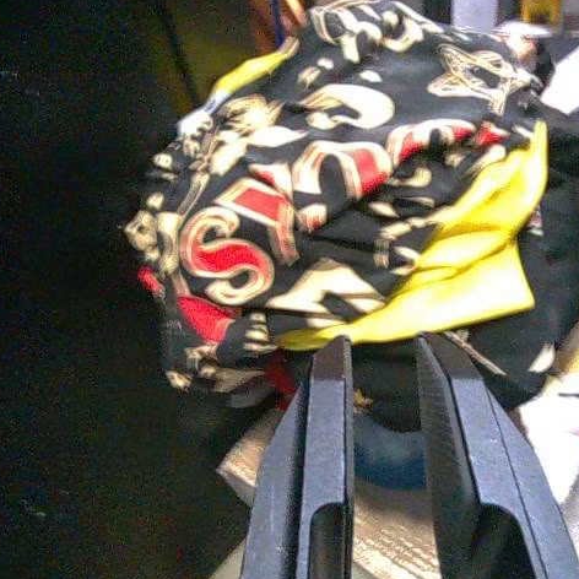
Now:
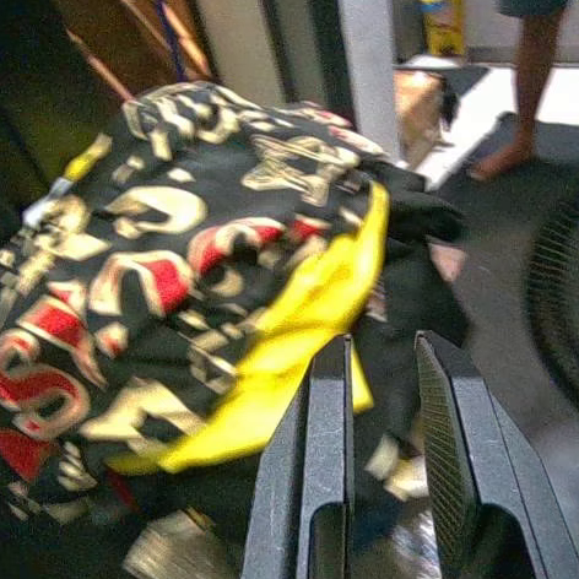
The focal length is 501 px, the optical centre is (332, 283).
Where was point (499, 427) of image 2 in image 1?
on the gripper
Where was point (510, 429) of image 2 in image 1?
on the gripper
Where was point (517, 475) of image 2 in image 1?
on the gripper
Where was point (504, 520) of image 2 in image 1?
on the gripper
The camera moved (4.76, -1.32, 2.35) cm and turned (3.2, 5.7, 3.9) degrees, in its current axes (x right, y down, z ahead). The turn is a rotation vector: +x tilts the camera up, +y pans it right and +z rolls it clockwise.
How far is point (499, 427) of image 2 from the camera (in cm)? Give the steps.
Same point in image 1: it moves with the camera, so can't triangulate
Depth by eye ≈ 7.7 cm
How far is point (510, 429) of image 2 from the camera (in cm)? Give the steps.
Same point in image 1: it moves with the camera, so can't triangulate
Depth by eye ≈ 7.8 cm
